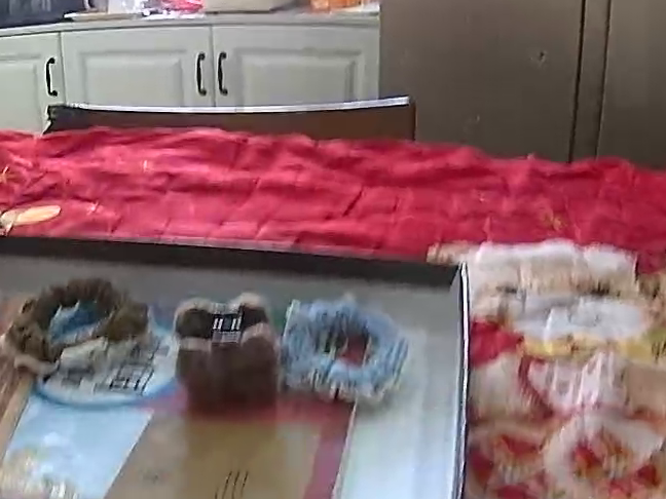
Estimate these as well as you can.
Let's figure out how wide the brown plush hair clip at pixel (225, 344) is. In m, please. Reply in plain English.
The breadth of the brown plush hair clip at pixel (225, 344) is about 0.042 m.
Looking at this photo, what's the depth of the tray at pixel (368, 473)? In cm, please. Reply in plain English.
The distance from the camera to the tray at pixel (368, 473) is 28.8 cm.
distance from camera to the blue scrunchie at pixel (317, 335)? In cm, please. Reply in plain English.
In this image, the depth of the blue scrunchie at pixel (317, 335) is roughly 35.2 cm.
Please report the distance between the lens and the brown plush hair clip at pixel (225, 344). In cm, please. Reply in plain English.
The camera sees the brown plush hair clip at pixel (225, 344) at a depth of 31.6 cm.
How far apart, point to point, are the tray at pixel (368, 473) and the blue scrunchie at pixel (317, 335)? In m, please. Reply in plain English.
The direct distance between the tray at pixel (368, 473) and the blue scrunchie at pixel (317, 335) works out to 0.086 m.
